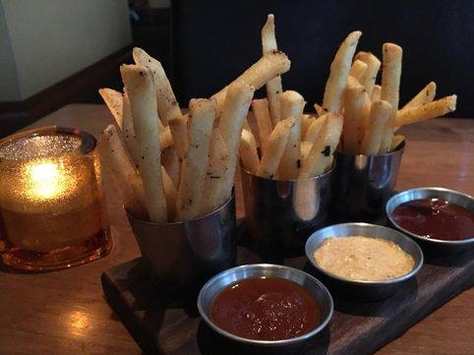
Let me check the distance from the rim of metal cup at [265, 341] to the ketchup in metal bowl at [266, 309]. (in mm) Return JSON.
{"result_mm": 33}
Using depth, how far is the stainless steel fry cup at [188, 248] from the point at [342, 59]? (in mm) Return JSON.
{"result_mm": 152}
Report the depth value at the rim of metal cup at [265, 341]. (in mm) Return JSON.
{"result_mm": 370}
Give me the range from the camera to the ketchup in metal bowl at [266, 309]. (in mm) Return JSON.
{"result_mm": 401}
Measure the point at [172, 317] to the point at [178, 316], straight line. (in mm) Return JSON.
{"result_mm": 3}
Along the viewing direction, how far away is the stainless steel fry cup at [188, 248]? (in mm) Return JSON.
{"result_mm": 418}
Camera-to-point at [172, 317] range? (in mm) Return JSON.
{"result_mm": 419}
